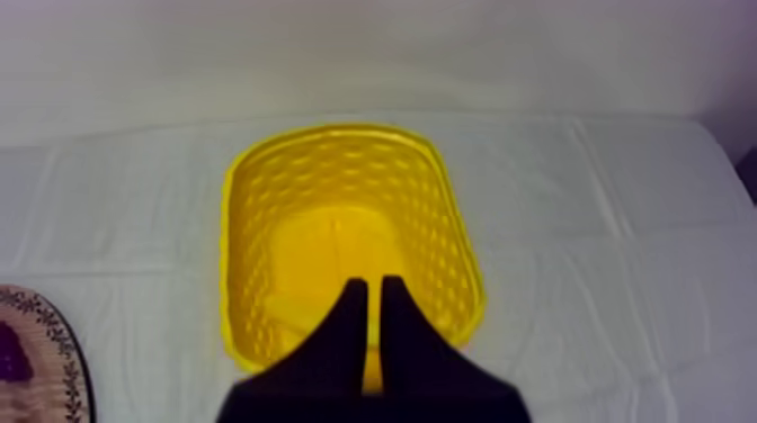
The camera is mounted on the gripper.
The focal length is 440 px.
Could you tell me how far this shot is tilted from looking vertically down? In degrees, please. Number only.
34
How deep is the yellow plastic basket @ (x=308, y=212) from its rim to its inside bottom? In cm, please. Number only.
11
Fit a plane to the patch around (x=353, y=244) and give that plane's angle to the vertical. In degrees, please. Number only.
89
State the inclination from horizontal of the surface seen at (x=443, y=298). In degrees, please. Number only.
74
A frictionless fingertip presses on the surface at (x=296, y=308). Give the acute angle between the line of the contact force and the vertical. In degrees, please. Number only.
36
